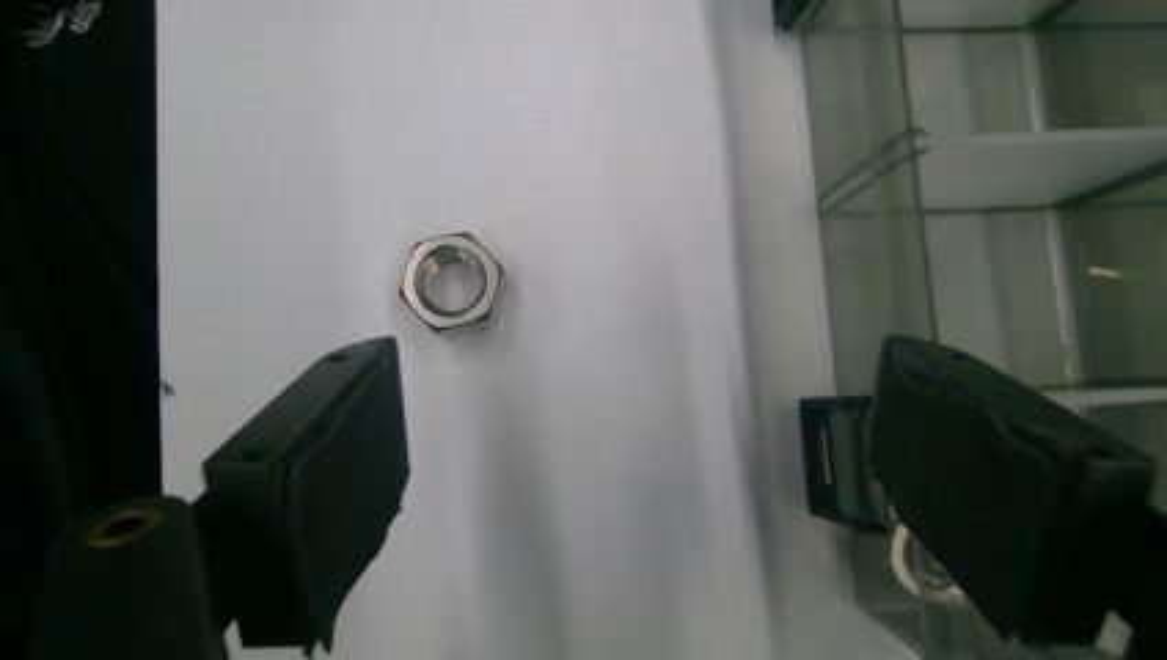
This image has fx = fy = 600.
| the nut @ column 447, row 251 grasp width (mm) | 21 |
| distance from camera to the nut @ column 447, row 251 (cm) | 13.5 |
